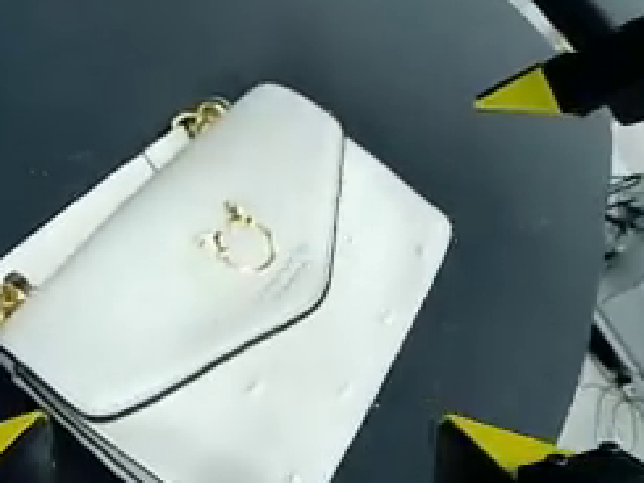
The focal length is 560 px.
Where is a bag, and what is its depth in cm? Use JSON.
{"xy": [211, 311], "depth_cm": 22.2}
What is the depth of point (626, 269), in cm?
160.8
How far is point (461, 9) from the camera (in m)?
0.55
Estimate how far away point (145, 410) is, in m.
0.20
